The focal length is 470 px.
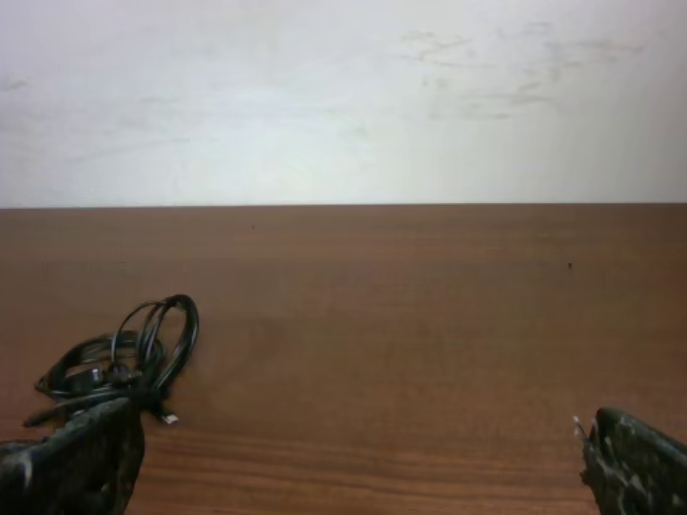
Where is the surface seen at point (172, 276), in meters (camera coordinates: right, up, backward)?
(-0.180, -0.020, -0.501)

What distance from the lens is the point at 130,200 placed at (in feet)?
2.28

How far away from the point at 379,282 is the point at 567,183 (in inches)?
12.26

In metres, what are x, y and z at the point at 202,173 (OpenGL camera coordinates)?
(-0.195, 0.117, -0.658)

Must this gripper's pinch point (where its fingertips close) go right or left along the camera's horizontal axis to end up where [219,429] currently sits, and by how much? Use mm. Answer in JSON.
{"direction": "left", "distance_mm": 87}

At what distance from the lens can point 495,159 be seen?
1.929 ft

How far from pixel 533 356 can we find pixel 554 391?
0.121ft

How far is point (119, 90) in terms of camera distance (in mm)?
616

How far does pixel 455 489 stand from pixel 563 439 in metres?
0.08

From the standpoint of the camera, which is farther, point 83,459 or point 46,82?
point 46,82

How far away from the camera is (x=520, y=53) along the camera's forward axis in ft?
1.72

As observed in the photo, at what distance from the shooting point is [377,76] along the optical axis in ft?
1.84

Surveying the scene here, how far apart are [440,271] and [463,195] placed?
0.19m

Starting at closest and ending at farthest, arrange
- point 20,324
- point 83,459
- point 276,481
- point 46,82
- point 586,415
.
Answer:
point 83,459 → point 276,481 → point 586,415 → point 20,324 → point 46,82

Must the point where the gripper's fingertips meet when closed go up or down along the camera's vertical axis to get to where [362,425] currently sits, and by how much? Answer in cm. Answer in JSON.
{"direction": "down", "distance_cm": 7.6}

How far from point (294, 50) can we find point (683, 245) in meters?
0.49

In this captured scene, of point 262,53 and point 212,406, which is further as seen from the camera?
point 262,53

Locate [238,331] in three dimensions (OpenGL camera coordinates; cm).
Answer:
(-9.0, -6.4, -40.7)

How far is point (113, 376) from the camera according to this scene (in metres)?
0.34

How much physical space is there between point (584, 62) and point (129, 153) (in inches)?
23.50

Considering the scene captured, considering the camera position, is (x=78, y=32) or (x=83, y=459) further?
(x=78, y=32)

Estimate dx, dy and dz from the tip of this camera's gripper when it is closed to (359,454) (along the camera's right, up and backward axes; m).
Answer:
(0.005, -0.087, -0.193)

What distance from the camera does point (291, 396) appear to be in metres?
0.34

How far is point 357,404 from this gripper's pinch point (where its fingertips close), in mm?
238

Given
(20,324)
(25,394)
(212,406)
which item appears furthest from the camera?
(20,324)

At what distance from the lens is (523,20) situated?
507mm

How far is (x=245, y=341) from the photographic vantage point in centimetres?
39.4
